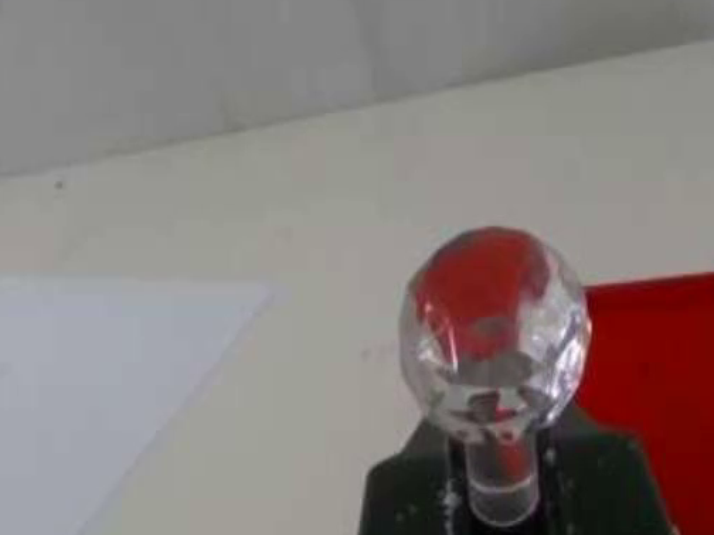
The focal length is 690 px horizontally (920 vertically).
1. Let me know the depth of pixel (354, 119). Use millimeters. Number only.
394
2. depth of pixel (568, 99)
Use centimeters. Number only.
31.9
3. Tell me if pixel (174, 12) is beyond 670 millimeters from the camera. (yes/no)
no
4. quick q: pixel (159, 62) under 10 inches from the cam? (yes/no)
no
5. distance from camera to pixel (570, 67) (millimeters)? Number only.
346
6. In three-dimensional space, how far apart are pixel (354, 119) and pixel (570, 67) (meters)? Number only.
0.120
